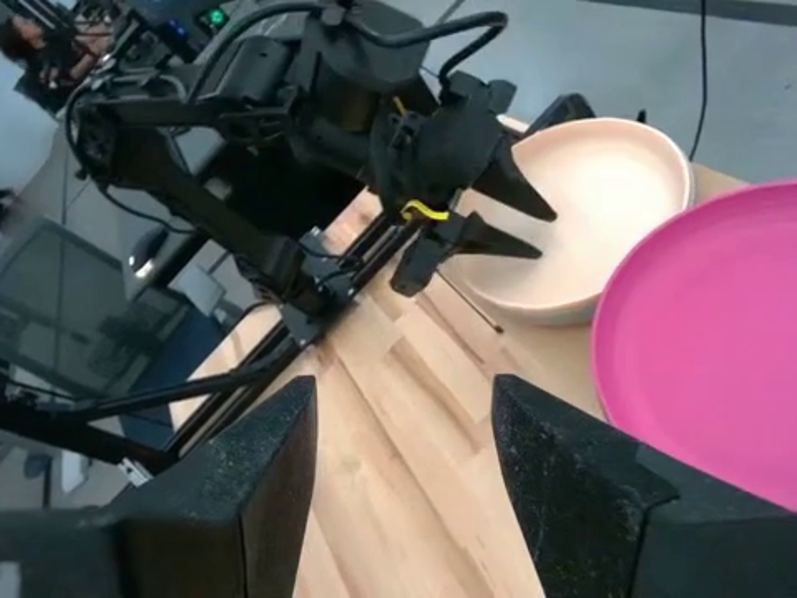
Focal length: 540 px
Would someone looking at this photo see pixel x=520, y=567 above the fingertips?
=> no
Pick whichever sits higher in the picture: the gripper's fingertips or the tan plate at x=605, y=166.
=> the tan plate at x=605, y=166
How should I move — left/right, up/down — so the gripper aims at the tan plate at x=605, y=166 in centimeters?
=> right by 20.5 cm, up by 0.2 cm
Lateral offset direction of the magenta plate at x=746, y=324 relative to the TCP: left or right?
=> right
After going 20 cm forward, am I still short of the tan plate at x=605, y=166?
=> yes
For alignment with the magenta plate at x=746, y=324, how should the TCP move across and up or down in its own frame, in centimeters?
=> right by 22.2 cm, down by 6.9 cm
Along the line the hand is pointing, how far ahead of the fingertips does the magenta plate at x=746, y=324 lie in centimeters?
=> 20.0 cm
